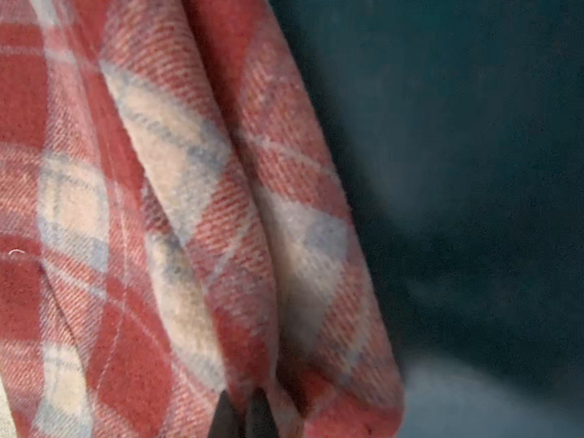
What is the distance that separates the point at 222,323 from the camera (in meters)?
0.088

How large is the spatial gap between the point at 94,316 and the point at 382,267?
0.120 metres

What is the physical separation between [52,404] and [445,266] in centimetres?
18.6

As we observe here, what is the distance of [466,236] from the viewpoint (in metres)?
0.104

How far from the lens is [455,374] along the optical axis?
0.114m

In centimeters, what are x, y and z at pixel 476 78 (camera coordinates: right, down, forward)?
(4.5, -3.3, 9.5)

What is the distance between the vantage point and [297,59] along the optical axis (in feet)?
0.356

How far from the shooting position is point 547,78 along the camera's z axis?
90 millimetres

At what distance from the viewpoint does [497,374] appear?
11.0 centimetres

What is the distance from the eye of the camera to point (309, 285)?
100mm

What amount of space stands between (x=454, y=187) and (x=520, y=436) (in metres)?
0.071

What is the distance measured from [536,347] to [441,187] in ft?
0.154

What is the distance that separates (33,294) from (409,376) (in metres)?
0.166

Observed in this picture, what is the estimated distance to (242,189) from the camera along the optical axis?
0.303ft

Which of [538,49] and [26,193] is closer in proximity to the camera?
[538,49]

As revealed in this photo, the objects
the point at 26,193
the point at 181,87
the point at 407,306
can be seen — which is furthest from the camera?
the point at 26,193

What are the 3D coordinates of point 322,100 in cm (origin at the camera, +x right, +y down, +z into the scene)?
(0.8, -3.5, 10.9)

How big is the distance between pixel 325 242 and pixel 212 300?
0.034 m

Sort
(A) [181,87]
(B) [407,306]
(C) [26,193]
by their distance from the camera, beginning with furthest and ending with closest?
(C) [26,193] → (B) [407,306] → (A) [181,87]

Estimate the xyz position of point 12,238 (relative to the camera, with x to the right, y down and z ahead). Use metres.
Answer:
(-0.133, 0.009, 0.144)

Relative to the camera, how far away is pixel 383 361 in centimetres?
10.3

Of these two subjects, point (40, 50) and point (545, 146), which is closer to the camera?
point (545, 146)

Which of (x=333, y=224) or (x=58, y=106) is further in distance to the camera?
(x=58, y=106)
